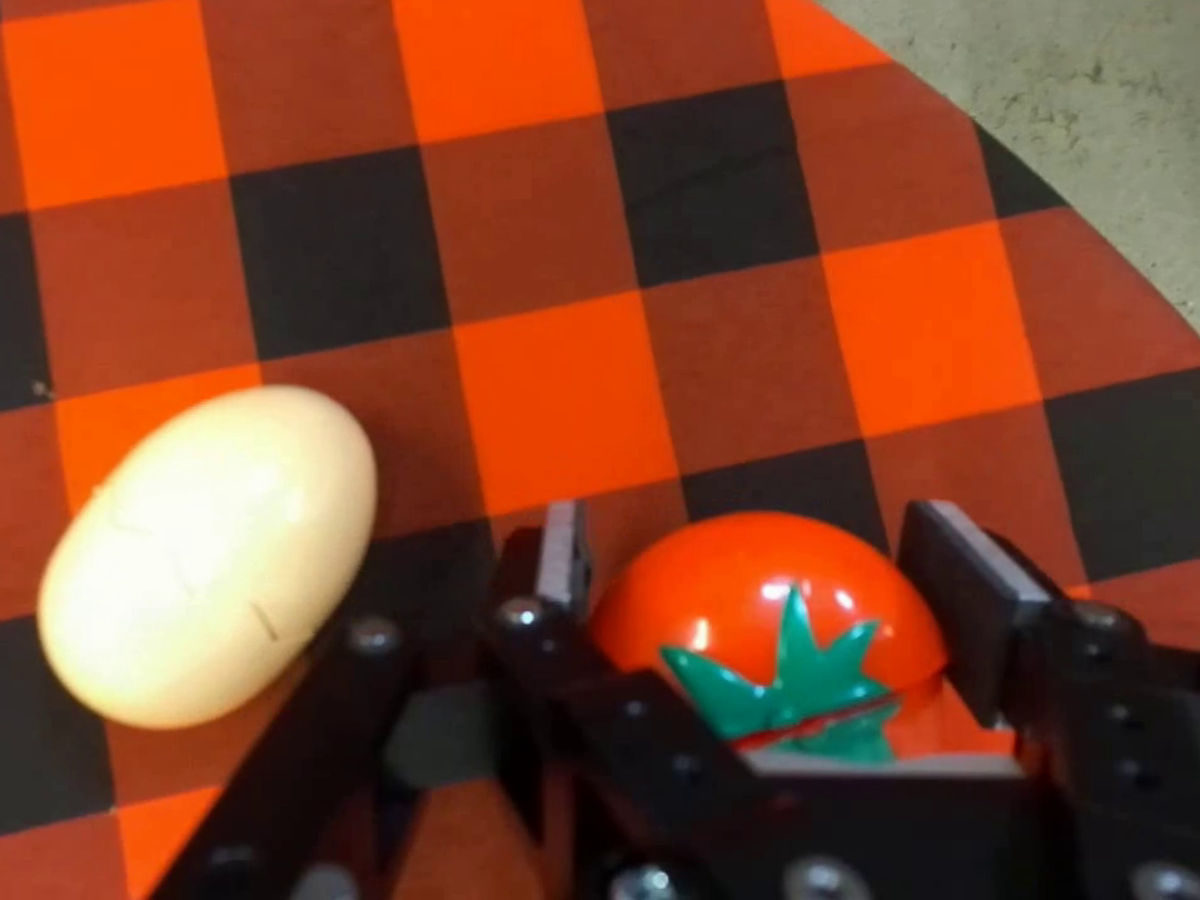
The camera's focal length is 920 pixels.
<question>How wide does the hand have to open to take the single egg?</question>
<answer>around 4.5 cm</answer>
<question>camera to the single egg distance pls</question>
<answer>around 15.0 cm</answer>
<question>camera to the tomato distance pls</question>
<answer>around 14.1 cm</answer>
